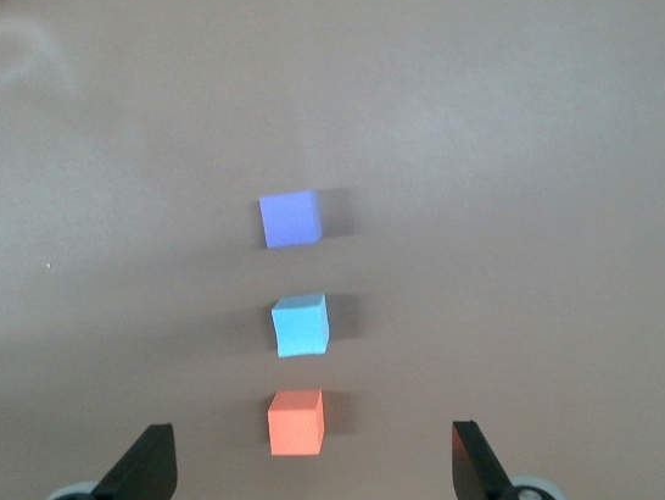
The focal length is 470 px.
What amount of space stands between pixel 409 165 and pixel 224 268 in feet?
0.904

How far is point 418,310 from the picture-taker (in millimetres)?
614

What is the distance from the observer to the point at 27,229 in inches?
25.45

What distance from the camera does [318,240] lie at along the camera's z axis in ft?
2.005

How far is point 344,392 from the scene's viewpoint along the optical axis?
644 millimetres

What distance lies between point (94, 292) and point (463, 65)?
0.565m

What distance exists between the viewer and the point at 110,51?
1.949ft

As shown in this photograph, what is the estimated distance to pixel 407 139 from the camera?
0.578m

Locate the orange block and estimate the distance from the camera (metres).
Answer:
[295,422], 0.587 metres

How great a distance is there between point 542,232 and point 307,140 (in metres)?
0.315

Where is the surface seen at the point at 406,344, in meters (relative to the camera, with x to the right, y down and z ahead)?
(0.098, 0.126, 0.624)

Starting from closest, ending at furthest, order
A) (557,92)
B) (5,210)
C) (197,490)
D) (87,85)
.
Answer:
(557,92) → (87,85) → (5,210) → (197,490)

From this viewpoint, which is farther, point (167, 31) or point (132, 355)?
point (132, 355)

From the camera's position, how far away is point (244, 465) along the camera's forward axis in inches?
26.73

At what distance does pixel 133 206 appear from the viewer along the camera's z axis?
0.627 metres

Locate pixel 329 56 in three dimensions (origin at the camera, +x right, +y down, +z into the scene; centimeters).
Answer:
(-0.3, -23.2, 56.9)

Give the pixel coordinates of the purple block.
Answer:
(290,220)

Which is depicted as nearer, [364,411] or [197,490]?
[364,411]

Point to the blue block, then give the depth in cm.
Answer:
(300, 326), 56.8 cm

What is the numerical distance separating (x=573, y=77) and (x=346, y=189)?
11.75 inches
